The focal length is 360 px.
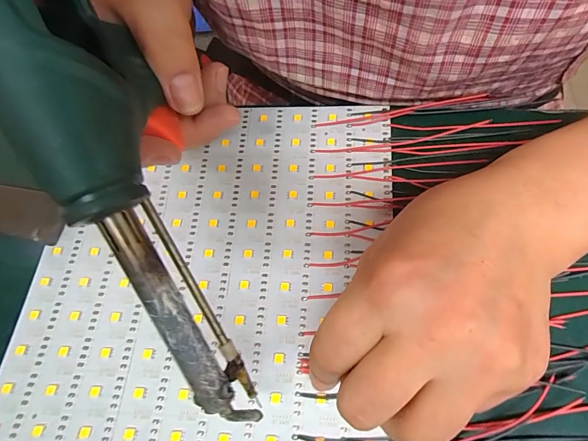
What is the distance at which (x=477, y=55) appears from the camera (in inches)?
7.00

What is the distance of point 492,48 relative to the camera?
0.562 ft

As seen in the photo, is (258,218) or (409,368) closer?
(409,368)

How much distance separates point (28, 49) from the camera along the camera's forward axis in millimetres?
113

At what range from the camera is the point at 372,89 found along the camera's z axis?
22.0 centimetres

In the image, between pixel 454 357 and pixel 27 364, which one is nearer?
pixel 454 357

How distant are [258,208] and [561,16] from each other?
180 millimetres

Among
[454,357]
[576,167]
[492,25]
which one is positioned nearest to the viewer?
[454,357]

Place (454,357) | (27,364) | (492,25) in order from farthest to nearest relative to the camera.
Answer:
(27,364) → (492,25) → (454,357)

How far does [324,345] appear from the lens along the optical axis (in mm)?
138

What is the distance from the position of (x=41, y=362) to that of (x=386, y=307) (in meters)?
0.196

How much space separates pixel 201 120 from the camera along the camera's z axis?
0.191m

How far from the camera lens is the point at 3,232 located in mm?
229

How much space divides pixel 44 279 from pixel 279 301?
0.141m

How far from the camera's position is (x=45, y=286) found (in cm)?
22.7

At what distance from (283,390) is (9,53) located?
17.1 cm

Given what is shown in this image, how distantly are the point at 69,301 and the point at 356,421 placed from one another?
0.591 ft

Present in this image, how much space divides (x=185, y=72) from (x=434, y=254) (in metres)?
0.130

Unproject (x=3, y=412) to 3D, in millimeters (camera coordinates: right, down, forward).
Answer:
(-148, 99, 198)

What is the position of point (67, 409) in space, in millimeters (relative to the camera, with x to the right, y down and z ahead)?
(-115, 98, 195)

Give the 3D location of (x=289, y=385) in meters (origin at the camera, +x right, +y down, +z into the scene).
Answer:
(-0.002, 0.086, 0.186)

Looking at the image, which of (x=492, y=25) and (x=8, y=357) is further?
(x=8, y=357)

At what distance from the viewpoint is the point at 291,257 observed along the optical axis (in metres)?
0.213
